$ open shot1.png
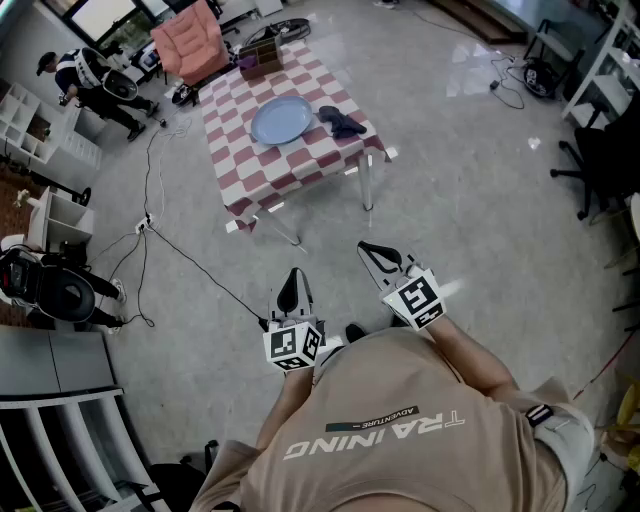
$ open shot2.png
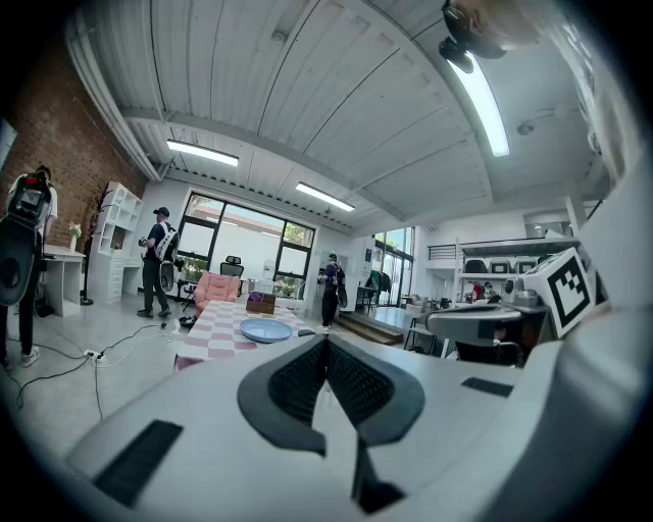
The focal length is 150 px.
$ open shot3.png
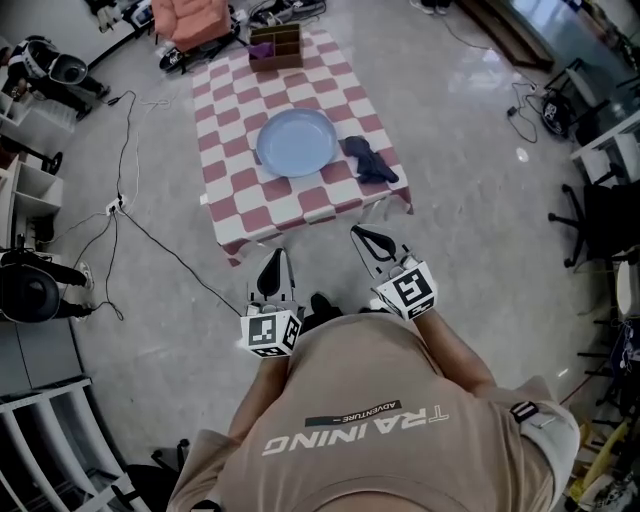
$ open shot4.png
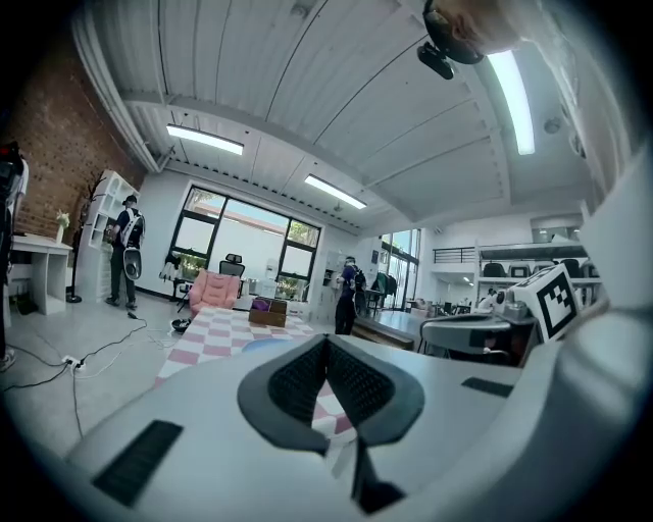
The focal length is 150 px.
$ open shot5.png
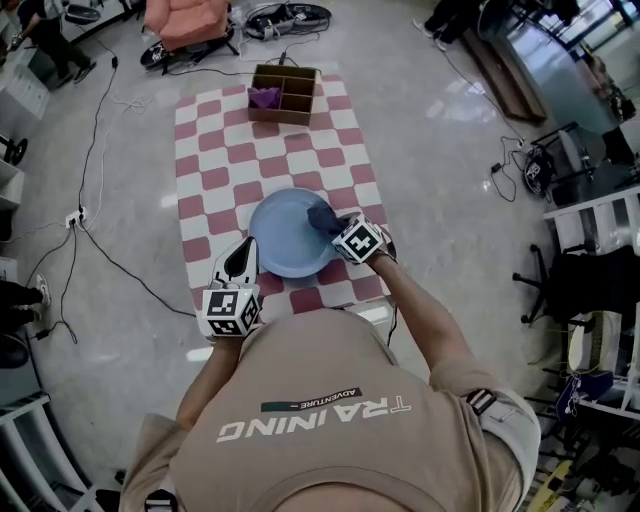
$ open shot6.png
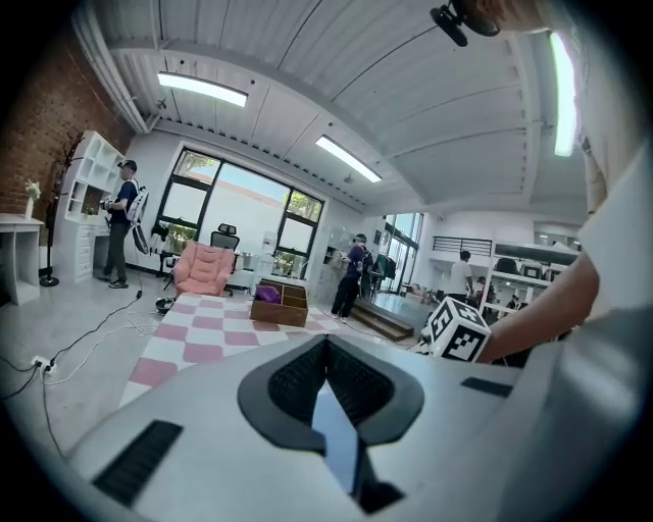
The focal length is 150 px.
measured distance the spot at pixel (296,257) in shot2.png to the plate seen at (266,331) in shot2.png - 13 feet
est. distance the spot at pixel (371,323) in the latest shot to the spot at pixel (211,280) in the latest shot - 9 feet
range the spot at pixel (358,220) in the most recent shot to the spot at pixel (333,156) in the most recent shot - 7 feet
